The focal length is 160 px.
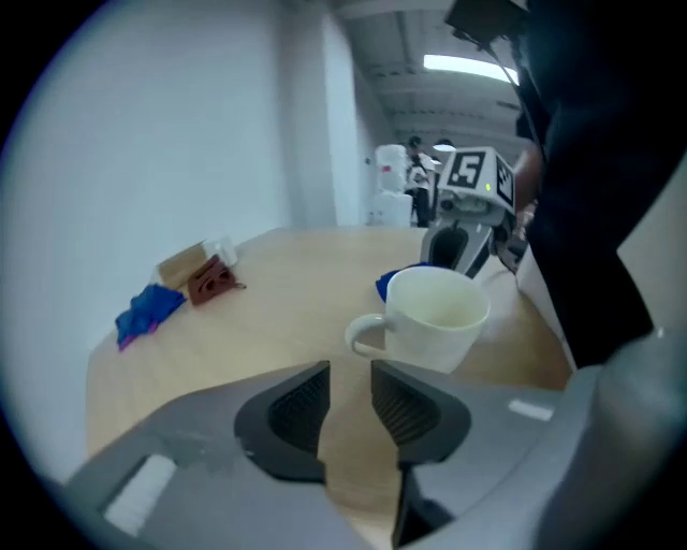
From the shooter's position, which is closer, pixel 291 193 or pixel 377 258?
pixel 377 258

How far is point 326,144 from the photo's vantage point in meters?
0.833

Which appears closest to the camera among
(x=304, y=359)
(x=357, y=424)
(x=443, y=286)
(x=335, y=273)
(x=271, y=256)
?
(x=357, y=424)

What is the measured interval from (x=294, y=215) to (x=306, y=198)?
14.6 cm

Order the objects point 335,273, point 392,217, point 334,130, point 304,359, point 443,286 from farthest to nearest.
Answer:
point 392,217 → point 334,130 → point 335,273 → point 304,359 → point 443,286

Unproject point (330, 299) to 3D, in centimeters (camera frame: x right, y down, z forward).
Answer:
(-2.7, 4.0, 27.6)

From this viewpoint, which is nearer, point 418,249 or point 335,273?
point 335,273

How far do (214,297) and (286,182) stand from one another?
837 millimetres

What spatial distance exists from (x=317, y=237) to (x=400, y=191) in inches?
44.59

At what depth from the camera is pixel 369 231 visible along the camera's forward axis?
2.051ft

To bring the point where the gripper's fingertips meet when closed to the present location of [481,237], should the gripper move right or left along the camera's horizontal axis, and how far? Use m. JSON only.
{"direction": "right", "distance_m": 0.150}

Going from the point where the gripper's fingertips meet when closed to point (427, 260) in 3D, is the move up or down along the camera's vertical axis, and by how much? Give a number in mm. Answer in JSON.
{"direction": "up", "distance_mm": 75}

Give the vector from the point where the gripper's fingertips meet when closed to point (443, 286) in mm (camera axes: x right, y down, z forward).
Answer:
(93, -43, 42)

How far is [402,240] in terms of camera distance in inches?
20.07

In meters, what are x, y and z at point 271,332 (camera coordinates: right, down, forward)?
(-0.110, 0.084, 0.220)

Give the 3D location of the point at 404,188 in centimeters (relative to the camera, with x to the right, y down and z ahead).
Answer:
(53.2, -79.3, 132.1)

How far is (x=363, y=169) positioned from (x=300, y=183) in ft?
5.298

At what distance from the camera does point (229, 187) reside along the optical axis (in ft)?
1.876

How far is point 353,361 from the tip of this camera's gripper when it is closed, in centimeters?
7.7

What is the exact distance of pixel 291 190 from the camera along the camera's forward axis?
0.930m

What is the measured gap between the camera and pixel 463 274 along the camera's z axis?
6.34 inches

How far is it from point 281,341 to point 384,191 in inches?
61.89

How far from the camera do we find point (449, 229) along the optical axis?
199 millimetres

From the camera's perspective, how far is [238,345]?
200 millimetres

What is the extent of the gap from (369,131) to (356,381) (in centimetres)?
320.7

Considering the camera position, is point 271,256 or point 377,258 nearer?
point 377,258

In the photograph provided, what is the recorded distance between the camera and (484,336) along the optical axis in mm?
170
